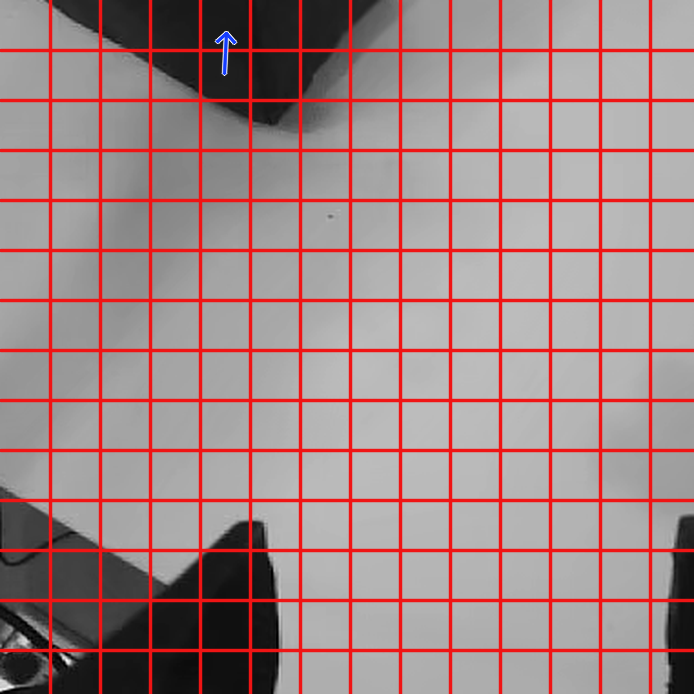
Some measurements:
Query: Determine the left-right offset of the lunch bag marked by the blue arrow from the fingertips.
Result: 4.2 inches to the left
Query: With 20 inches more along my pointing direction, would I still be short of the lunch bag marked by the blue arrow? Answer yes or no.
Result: no
